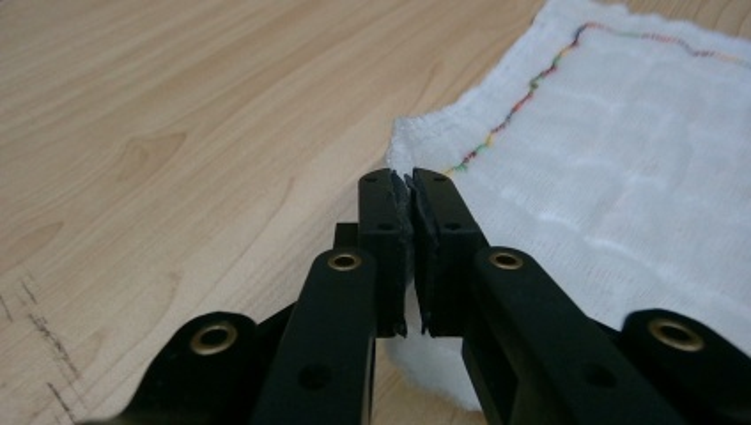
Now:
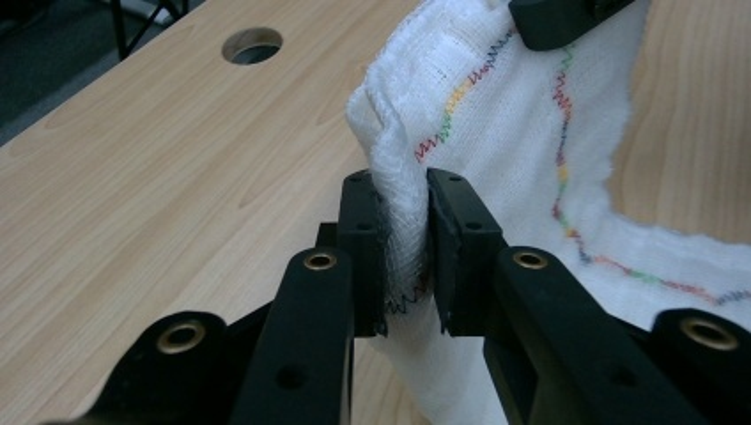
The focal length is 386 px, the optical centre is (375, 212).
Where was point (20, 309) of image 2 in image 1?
[220, 24]
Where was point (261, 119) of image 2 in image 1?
out of view
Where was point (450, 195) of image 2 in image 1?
on the gripper
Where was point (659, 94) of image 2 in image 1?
out of view
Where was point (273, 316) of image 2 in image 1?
on the gripper
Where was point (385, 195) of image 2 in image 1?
moved
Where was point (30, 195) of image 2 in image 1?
out of view
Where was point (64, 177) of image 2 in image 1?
out of view
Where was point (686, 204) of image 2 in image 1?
out of view
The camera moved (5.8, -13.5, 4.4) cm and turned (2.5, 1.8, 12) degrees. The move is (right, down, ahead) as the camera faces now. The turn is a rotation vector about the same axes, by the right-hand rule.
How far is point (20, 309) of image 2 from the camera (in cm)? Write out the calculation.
In image 1: (220, 24)
Lens distortion: small
With the camera's turn undone = (220, 24) rotated by (-2.5, -1.8, -12) degrees = (175, 79)
Disparity in y = 79 - 309 = -230 px
Pixels from centre = 79 - 212 = -133 px
Depth = (focal length × move down - pixels from centre × move ahead) / disparity = (386 × (-13.5) - (-133) × 4.4) / (-230) = (-5211 - (-585.2)) / (-230) = -4625.8 / (-230) = 20.1 cm
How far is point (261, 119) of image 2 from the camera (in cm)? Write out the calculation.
In image 1: out of view, so can't triangulate
Estimated depth ≈ 26.4 cm
